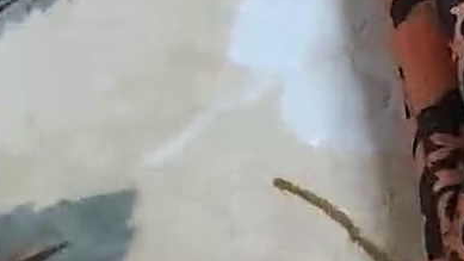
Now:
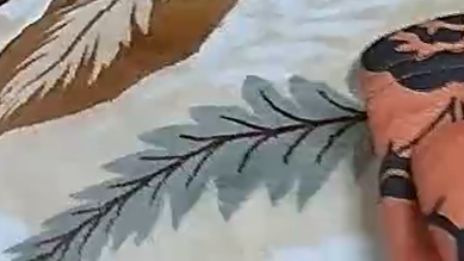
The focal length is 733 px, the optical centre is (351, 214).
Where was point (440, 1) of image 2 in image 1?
out of view
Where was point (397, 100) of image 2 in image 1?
out of view
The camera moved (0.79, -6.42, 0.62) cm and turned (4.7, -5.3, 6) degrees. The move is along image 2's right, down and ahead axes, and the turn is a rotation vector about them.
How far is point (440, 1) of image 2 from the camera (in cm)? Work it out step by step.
In image 1: out of view, so can't triangulate
Depth ~ 30.7 cm
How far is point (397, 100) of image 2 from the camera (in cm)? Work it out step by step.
In image 1: out of view, so can't triangulate
Depth ~ 21.3 cm
